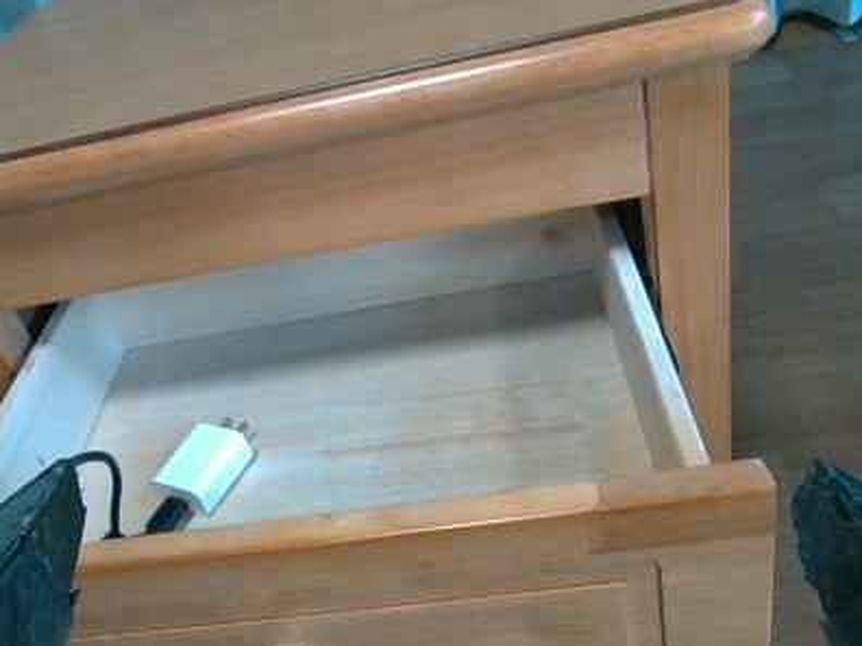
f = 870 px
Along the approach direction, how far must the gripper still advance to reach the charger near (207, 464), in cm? I'd say 28.7 cm.
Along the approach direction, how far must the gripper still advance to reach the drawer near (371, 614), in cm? I'd say 13.9 cm.
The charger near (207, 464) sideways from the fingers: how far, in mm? About 87 mm left.
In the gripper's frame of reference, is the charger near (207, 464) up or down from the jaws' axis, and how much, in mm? Move the gripper 253 mm down.
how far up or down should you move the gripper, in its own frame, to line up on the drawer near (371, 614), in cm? Go 19.4 cm down.
